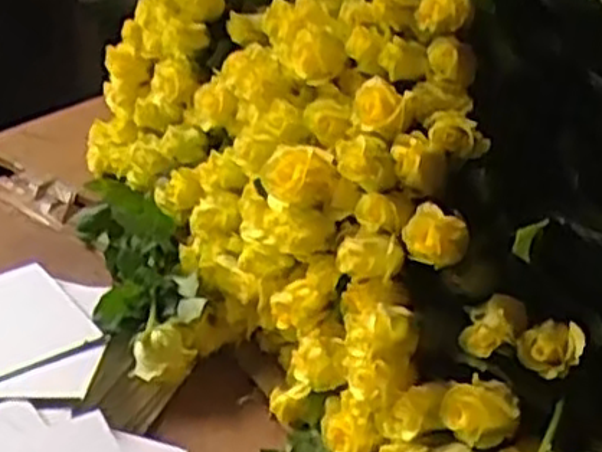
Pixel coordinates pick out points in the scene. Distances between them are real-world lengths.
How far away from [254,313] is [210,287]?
0.146 feet

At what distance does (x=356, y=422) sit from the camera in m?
0.661

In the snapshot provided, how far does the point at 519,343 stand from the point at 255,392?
225 mm

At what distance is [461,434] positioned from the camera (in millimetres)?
604

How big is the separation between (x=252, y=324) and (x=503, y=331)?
238mm

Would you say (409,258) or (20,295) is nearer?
(409,258)

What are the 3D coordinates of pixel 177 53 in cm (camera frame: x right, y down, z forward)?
(-12.5, -17.4, 90.7)

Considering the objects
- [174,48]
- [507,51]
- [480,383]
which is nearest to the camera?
[480,383]

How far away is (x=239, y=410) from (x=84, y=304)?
174 millimetres

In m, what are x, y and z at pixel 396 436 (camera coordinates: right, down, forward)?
(0.067, 0.147, 0.634)

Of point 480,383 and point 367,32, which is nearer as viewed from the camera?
point 480,383

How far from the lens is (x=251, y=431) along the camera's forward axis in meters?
0.701

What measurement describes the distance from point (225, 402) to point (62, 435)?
0.475ft

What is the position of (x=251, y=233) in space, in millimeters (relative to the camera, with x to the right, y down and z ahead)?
(-42, 6, 754)

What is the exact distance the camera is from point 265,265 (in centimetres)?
71.6

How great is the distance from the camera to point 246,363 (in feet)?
2.561

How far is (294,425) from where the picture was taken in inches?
27.98

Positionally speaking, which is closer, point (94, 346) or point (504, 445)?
point (504, 445)

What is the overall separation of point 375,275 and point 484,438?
13.4 cm

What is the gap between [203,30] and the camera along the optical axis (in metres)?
0.903

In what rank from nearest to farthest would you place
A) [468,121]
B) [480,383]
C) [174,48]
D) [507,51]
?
1. [480,383]
2. [468,121]
3. [507,51]
4. [174,48]

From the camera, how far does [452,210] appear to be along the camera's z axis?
633 mm

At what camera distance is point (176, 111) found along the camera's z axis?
0.914m
